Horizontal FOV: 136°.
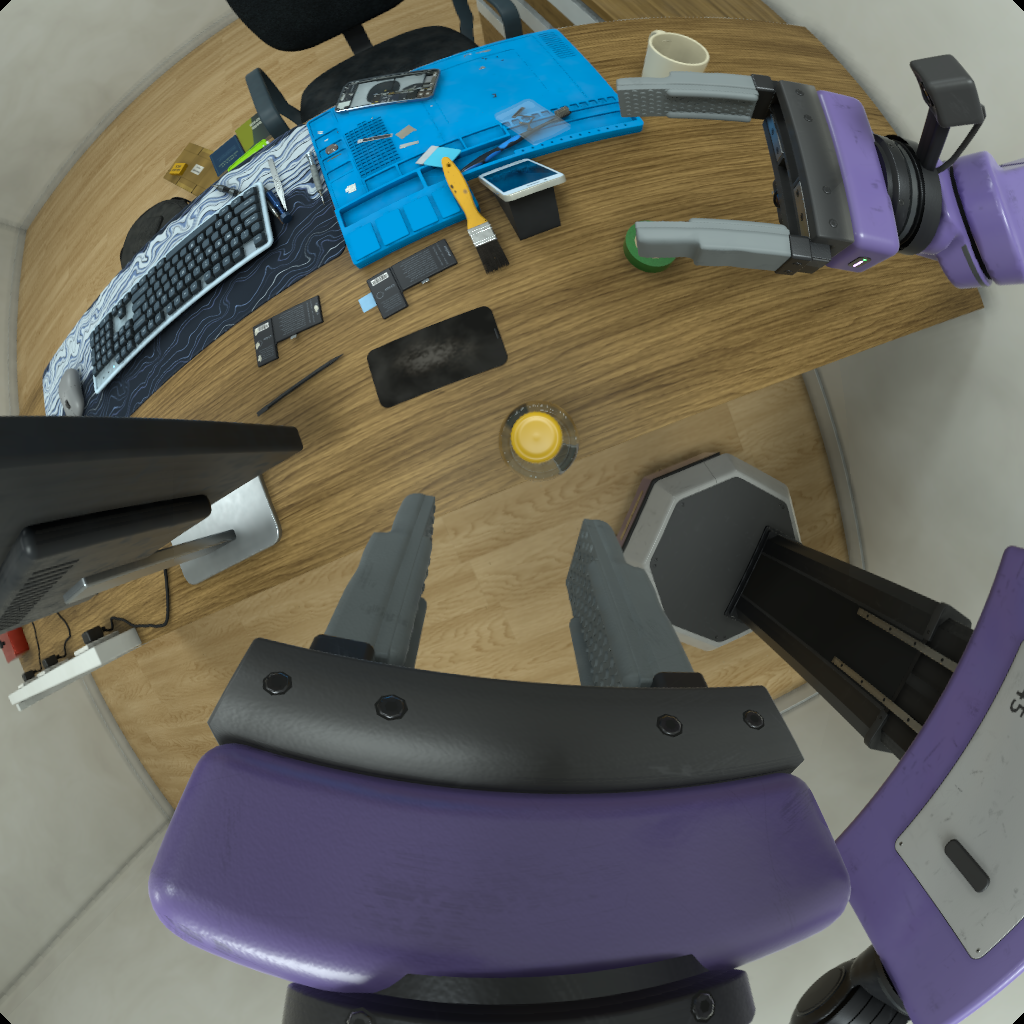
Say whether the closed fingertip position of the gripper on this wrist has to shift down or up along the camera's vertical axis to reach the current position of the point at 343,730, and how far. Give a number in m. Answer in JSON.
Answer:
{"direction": "down", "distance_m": 0.019}

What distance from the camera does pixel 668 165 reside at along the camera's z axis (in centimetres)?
40.1

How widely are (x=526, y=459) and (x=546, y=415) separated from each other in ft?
0.094

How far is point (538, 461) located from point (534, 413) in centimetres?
2.8

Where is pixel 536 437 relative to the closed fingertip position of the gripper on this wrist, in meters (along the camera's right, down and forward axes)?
(0.017, -0.054, 0.098)

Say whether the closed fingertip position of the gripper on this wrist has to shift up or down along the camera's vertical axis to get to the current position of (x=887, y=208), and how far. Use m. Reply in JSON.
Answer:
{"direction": "up", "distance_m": 0.152}

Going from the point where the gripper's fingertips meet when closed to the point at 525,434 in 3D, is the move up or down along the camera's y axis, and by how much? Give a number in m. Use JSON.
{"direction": "up", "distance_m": 0.056}

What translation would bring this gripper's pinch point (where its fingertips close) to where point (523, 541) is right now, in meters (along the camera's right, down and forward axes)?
(0.036, 0.075, 1.092)

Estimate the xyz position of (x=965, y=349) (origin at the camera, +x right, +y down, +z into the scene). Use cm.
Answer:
(88.7, -31.8, 46.2)

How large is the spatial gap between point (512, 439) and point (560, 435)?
0.028m

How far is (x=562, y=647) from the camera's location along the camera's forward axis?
50.43 inches

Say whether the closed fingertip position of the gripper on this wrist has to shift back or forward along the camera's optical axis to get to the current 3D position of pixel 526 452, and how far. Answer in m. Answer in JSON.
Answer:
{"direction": "forward", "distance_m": 0.099}

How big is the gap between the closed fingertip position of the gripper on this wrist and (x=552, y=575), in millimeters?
1119

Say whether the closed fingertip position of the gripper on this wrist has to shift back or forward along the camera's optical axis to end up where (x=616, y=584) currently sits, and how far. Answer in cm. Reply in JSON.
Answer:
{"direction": "back", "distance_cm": 3.9}

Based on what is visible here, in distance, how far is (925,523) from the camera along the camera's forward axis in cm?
74.9

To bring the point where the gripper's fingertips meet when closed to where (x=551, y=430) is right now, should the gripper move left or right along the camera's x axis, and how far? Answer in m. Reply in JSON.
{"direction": "right", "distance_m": 0.026}

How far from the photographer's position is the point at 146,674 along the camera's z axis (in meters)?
1.489

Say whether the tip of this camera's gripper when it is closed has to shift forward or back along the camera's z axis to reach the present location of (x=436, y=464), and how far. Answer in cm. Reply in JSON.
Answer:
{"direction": "forward", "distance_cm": 32.3}

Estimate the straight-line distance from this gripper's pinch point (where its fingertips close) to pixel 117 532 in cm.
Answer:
29.0

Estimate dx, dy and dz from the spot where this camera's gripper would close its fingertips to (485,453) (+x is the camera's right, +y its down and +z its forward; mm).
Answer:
(-26, -75, 317)
